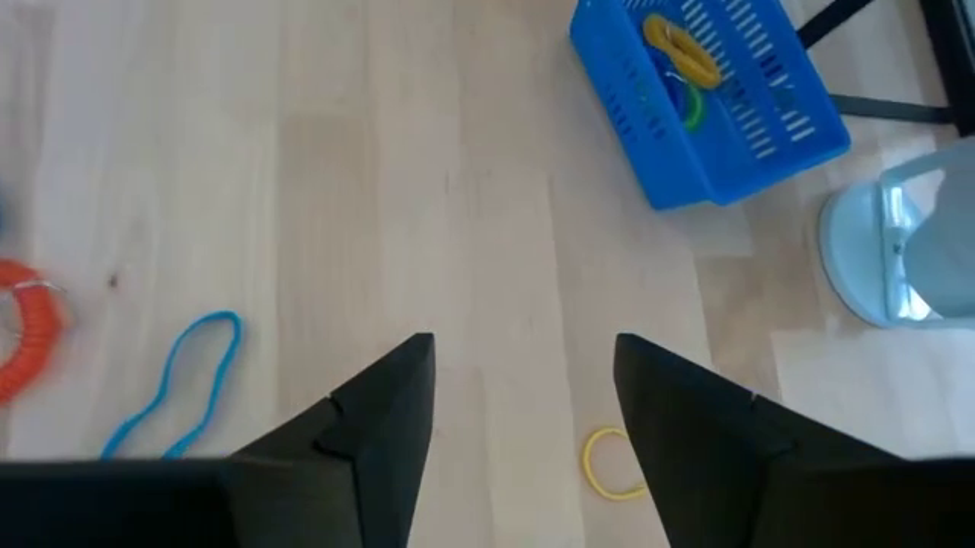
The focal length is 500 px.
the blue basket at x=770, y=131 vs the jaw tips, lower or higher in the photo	higher
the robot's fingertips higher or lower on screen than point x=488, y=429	higher
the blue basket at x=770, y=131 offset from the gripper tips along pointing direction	8.9 inches
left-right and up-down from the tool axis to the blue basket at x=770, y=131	6.6 inches to the right / 1.1 inches up
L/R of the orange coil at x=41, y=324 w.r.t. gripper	left
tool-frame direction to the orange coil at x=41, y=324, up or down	down
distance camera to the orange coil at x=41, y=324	7.5 inches
